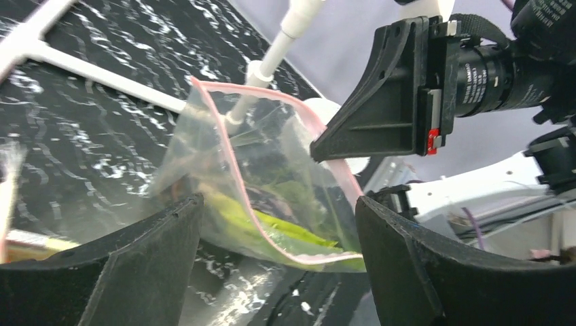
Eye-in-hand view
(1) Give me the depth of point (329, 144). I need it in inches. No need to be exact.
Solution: 9 inches
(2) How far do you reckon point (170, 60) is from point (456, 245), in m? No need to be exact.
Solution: 0.66 meters
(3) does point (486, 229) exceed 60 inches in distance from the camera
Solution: No
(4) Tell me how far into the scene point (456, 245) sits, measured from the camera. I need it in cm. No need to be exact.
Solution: 8 centimeters
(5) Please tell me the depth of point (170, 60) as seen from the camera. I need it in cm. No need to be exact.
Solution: 62 centimeters
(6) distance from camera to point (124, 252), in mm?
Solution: 77 millimeters
